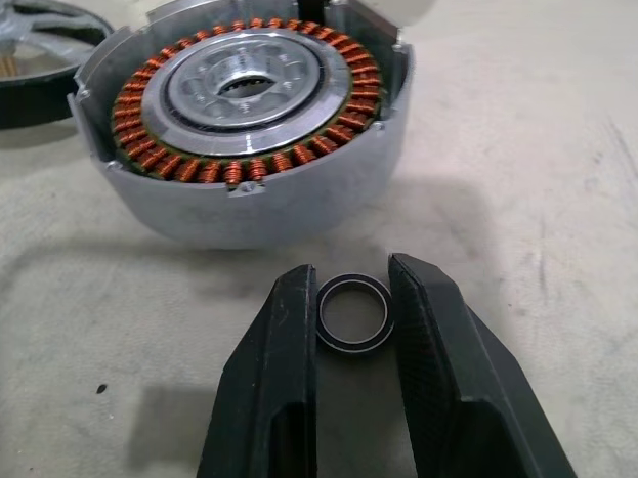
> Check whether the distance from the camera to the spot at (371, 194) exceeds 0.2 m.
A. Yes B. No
B
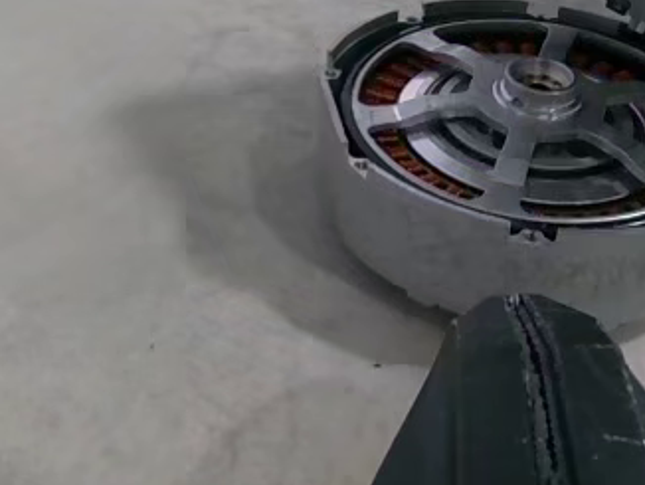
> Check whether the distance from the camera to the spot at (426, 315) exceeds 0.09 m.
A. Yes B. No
A
